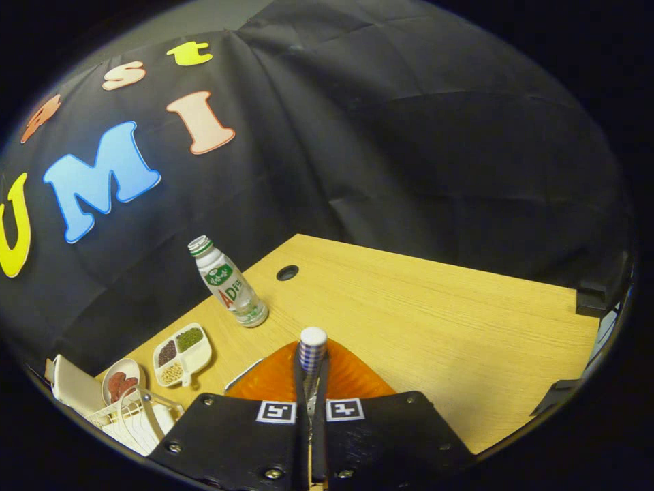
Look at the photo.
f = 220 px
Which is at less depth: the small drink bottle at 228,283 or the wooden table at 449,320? the wooden table
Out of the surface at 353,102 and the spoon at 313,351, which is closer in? the spoon at 313,351
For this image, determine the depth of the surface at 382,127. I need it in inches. 22.9 in
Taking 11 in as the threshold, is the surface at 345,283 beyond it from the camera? yes
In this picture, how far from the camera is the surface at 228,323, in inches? 15.9 in
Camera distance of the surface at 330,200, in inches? 33.5 in
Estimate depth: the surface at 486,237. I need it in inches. 22.6 in
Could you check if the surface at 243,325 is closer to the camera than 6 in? no
